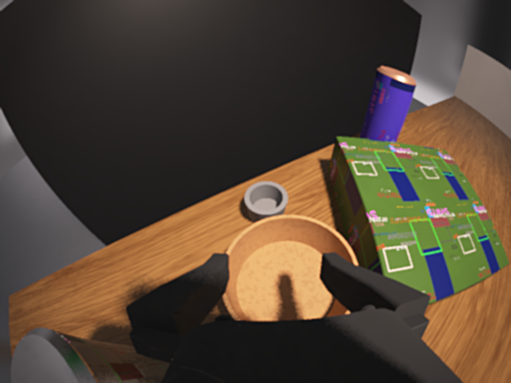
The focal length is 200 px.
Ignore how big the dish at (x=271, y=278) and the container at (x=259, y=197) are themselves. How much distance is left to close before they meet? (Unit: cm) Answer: 1.3
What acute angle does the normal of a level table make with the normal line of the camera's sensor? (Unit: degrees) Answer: 42
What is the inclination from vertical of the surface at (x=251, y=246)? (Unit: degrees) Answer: 11
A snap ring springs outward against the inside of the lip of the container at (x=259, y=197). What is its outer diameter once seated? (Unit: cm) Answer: 3.2
